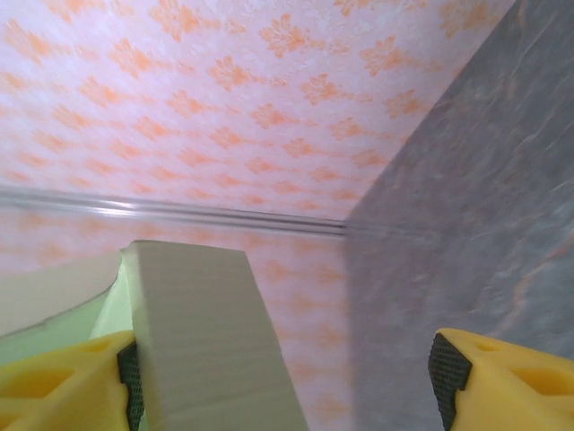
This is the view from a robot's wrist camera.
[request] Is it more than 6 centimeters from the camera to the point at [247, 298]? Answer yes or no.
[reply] Yes
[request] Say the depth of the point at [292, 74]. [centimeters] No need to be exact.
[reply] 46 centimeters
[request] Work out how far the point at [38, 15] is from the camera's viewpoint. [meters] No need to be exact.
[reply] 0.39 meters
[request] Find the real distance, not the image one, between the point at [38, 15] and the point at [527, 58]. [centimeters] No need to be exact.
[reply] 52 centimeters
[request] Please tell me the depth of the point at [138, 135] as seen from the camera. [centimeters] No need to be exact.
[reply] 59 centimeters
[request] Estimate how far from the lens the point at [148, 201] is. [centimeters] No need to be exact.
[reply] 80 centimeters
